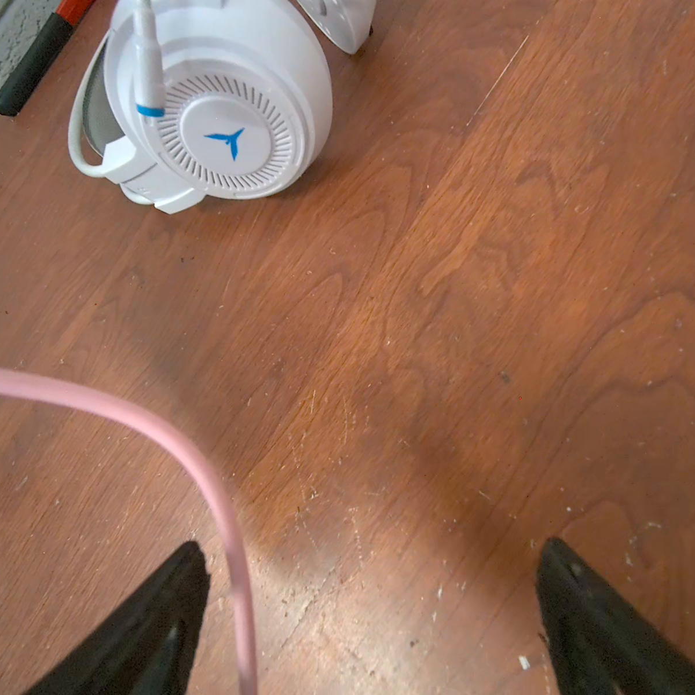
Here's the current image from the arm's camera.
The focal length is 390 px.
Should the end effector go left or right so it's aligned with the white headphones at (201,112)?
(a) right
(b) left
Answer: (b) left
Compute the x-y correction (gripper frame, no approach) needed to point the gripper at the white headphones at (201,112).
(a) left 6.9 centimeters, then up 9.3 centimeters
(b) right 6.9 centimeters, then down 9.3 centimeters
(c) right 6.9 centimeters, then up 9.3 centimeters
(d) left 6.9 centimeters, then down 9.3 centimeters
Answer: (a) left 6.9 centimeters, then up 9.3 centimeters
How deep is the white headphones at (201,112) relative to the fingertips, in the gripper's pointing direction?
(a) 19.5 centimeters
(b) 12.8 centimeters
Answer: (b) 12.8 centimeters
